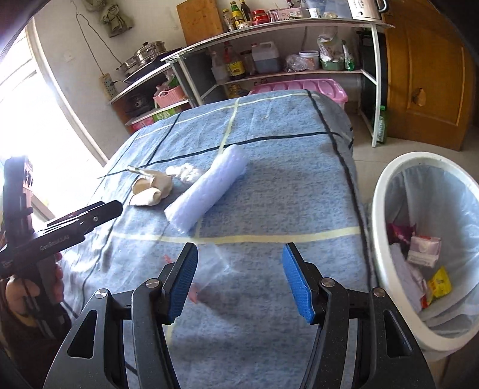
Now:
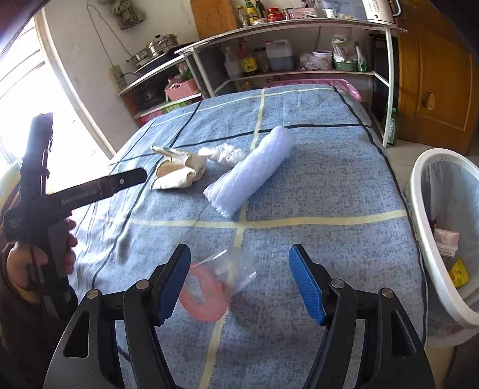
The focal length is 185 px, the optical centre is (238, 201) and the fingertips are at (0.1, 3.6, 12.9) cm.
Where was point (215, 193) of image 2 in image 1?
[171, 213]
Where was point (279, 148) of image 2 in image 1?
[231, 168]
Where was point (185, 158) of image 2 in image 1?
[151, 180]
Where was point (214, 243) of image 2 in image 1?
[173, 256]
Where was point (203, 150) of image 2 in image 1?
[170, 169]
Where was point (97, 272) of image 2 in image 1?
[86, 279]
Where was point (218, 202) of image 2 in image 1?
[173, 221]
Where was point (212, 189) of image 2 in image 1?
[169, 209]
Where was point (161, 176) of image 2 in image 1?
[137, 193]
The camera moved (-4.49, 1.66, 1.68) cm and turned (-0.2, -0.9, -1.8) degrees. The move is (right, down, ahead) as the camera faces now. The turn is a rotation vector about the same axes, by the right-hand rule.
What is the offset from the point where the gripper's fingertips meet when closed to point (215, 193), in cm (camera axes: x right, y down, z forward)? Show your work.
Match in image 1: (171, 213)
Lens distortion: too large to triangulate
Depth by eye: about 16.0 cm
Right of the camera = (x - centre x) * depth / focal length = (215 - 238) * 16.0 / 185 = -2.0 cm
Down from the camera = (y - centre y) * depth / focal length = (193 - 201) * 16.0 / 185 = -0.7 cm
Offset = (right, down, depth) - fingertips = (-2.0, -0.7, 16.0) - (0.1, 3.6, 12.9) = (-2.1, -4.3, 3.1) cm
Between the fingers? no
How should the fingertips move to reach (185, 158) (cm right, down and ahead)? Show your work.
Match in image 1: (151, 180)
Lens distortion: too large to triangulate
Depth by eye: about 19.5 cm
Right of the camera: about -5.8 cm
Down from the camera: about -4.8 cm
Offset = (right, down, depth) - fingertips = (-5.8, -4.8, 19.5) - (0.1, 3.6, 12.9) = (-5.9, -8.4, 6.6) cm
Between the fingers? no
